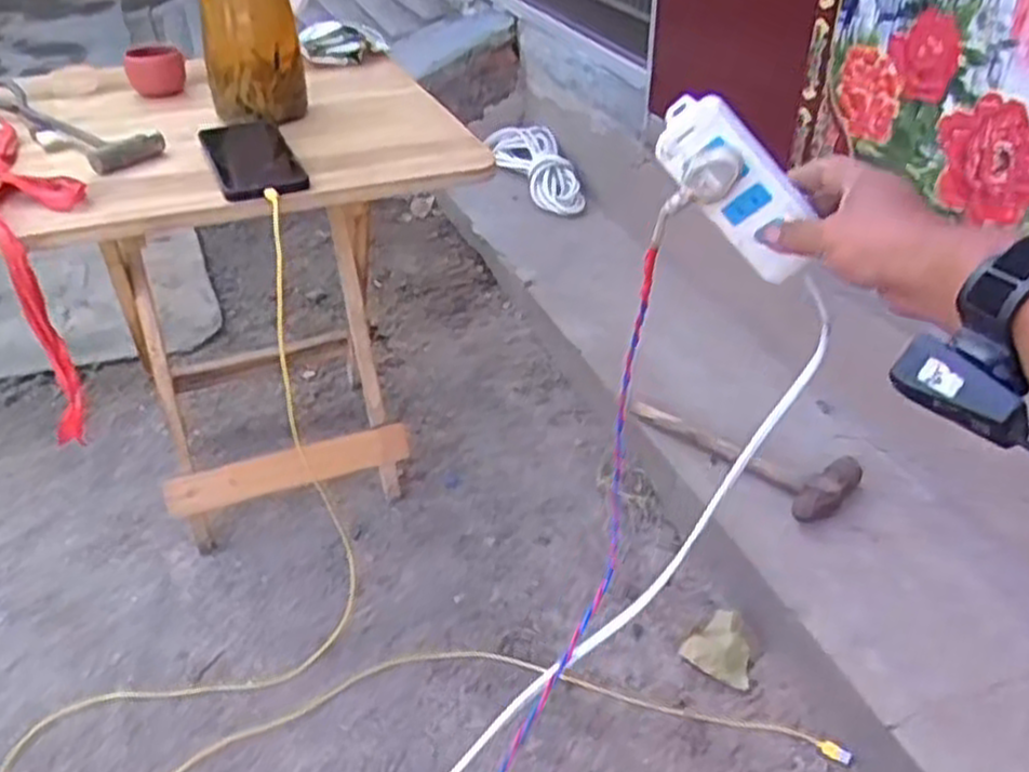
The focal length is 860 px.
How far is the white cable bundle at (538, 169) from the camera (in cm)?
187.9
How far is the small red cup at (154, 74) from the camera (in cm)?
101.7
